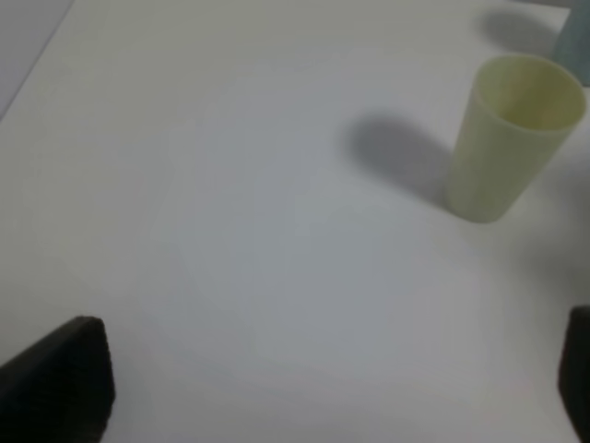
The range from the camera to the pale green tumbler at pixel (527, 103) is 14 inches.
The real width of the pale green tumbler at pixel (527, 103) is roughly 2 inches.
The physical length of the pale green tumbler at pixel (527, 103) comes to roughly 4 inches.
